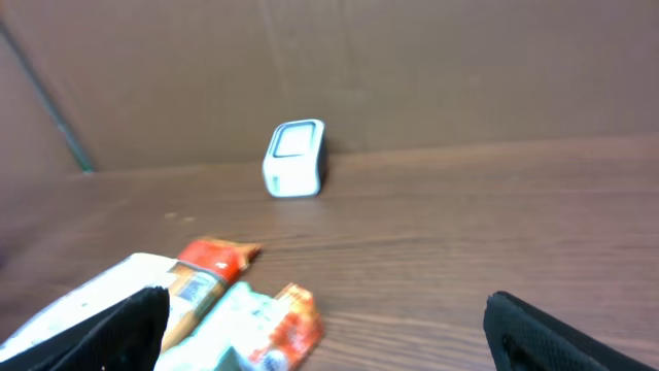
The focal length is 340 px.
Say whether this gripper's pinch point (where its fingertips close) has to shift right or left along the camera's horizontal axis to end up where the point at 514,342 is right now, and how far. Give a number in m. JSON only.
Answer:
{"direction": "right", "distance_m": 0.046}

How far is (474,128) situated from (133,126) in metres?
0.765

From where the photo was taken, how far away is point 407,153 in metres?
0.610

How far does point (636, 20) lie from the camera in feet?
1.457

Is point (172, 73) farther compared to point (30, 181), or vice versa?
point (30, 181)

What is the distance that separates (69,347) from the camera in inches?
2.42

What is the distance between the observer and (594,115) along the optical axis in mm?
514

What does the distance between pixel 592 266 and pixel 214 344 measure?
35.9 centimetres

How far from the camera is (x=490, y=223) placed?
399 mm

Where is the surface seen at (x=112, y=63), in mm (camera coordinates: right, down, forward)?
(-471, -267, 730)

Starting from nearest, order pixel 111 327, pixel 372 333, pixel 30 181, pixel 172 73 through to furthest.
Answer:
pixel 111 327 < pixel 372 333 < pixel 172 73 < pixel 30 181

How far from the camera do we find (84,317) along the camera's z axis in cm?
35.7

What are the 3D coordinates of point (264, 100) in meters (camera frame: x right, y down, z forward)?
(-0.125, -0.167, 0.668)

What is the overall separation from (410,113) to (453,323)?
0.392m

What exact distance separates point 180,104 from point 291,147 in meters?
0.341

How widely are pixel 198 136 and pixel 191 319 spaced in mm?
516

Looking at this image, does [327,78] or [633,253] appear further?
[327,78]

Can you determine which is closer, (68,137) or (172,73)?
(172,73)

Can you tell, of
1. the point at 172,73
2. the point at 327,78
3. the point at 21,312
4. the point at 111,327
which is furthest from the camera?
the point at 172,73

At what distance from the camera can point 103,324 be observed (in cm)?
7.0

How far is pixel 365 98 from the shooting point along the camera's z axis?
1.990 ft

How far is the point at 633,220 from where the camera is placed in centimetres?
35.4

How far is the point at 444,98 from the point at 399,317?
395 mm

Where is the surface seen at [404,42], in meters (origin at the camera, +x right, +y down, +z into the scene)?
(0.126, -0.229, 0.540)

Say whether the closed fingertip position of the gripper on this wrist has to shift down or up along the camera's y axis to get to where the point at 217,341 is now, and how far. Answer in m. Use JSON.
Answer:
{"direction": "down", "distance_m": 0.106}

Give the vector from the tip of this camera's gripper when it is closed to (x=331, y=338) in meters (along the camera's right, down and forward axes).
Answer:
(0.004, 0.108, 0.214)

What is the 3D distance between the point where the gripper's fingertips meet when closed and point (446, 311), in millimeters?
253
